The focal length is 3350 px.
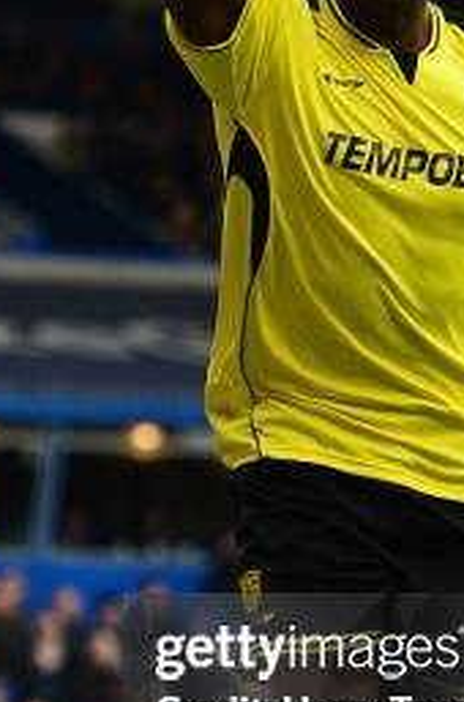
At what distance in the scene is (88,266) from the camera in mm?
30961

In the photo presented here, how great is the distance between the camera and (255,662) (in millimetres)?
6293

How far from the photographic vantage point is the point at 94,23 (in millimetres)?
37877

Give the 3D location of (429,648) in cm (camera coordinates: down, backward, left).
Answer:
(55, -619, -37)

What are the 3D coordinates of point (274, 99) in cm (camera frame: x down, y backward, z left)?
(-47, -630, -8)

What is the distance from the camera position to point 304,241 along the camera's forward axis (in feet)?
20.7

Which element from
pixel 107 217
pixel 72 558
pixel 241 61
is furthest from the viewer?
pixel 107 217

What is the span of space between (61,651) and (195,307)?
822 cm

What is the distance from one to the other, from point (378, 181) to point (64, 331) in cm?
2343

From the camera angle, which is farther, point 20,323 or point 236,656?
point 20,323

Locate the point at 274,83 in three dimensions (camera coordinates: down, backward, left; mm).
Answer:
(-503, -6296, -80)

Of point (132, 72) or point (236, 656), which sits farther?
point (132, 72)

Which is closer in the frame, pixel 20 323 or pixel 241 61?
pixel 241 61

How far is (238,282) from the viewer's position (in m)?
6.39

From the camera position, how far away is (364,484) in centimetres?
627

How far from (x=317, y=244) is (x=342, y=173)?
0.14m

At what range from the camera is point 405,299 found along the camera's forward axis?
6.34 m

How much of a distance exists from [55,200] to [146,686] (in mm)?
26384

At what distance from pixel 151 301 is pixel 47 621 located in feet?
26.3

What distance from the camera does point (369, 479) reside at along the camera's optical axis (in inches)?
247

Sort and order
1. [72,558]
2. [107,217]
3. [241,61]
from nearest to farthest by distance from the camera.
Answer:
[241,61], [72,558], [107,217]

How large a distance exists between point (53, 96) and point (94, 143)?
1.69m

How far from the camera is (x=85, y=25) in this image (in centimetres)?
3778
